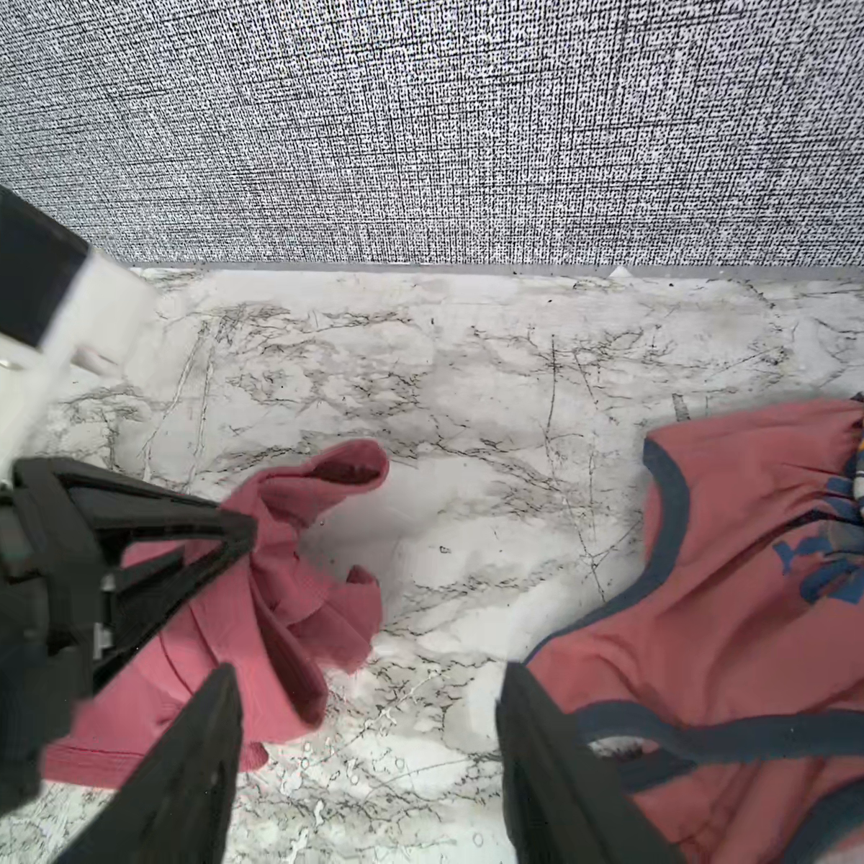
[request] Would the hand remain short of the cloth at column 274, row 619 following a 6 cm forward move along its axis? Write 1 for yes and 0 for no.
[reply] 1
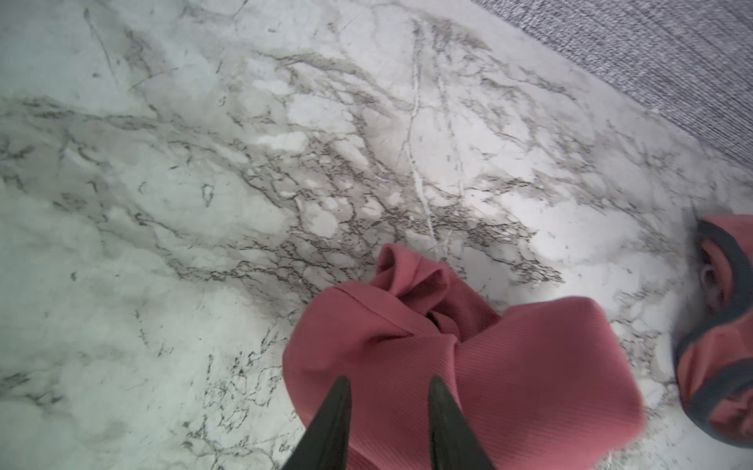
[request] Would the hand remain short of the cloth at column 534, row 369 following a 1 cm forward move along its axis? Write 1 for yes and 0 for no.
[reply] 1
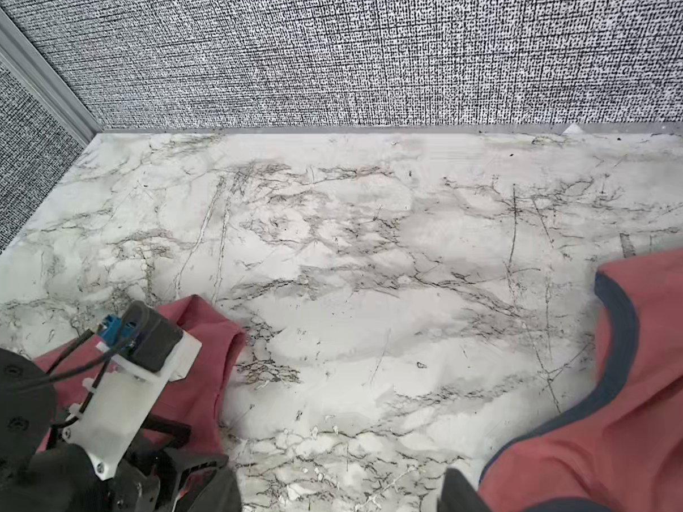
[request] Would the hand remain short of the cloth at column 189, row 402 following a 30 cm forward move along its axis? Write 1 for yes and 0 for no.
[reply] 0
